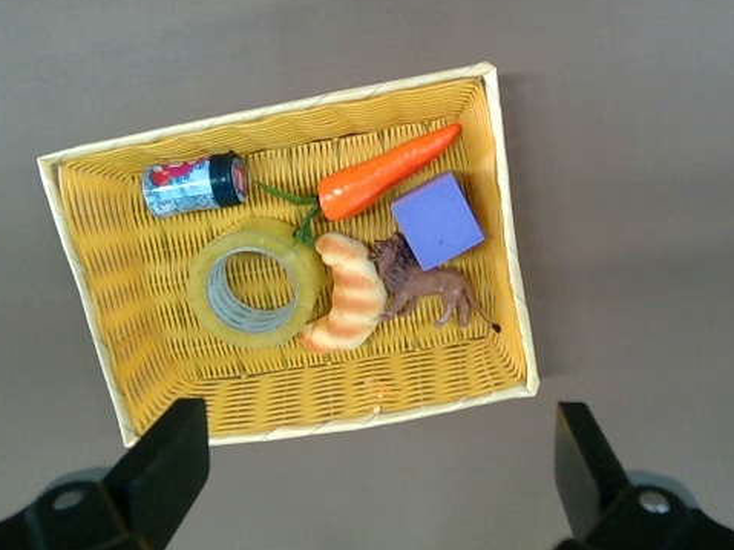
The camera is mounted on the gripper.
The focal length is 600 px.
Would the tape be left of centre in a horizontally flipped copy of this image?
A) no
B) yes
A

Splitting the image down the middle, would the right piece hold more or less of the tape than the left piece?
A) less
B) more
A

If you moved each item into the custom-cut foam slot meant for the other, which would refuse to go in, the tape or the yellow basket located at (414, 369)?
A) the yellow basket
B) the tape
A

